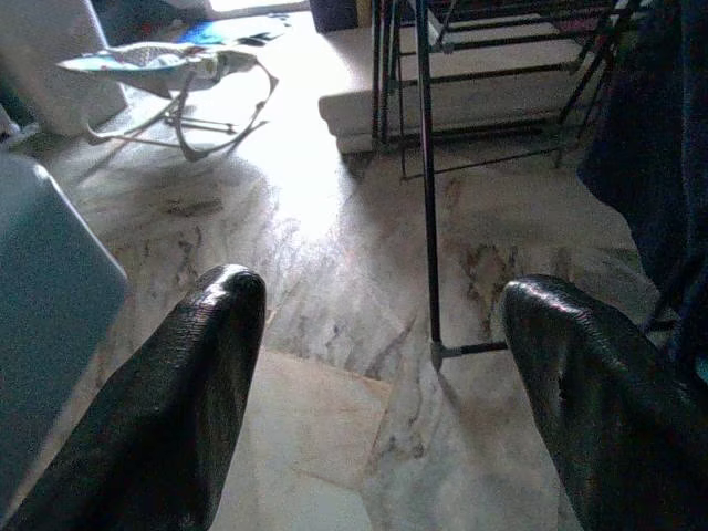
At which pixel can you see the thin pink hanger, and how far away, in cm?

I don't see a thin pink hanger.

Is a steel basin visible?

No

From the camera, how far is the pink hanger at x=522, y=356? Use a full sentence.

I don't see any pink hanger in this image.

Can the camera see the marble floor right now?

Yes

